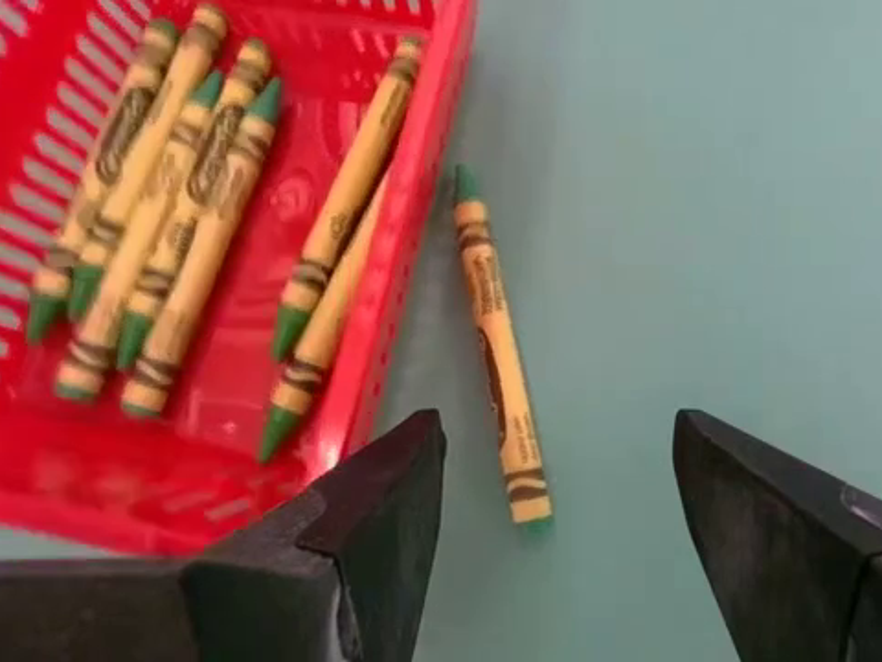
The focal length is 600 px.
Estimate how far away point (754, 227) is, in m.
0.17
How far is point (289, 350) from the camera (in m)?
0.17
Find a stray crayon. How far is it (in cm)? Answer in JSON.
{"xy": [498, 350], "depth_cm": 16.0}
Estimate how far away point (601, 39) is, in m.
0.20
